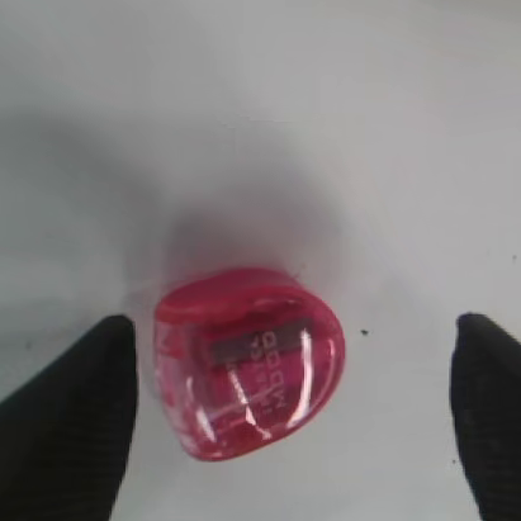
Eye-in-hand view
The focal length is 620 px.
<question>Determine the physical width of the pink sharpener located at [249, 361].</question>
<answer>about 4.1 centimeters</answer>
